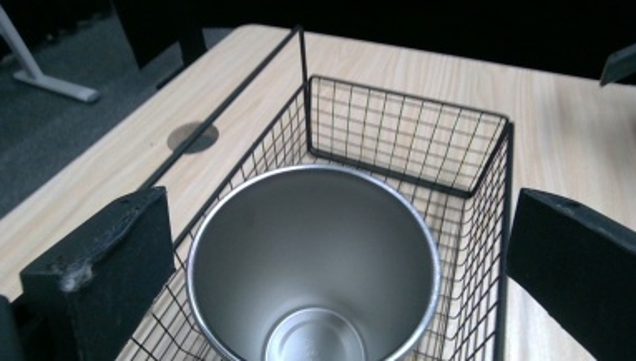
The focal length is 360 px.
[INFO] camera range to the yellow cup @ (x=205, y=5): No yellow cup in this image.
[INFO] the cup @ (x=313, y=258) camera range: 0.185 m.
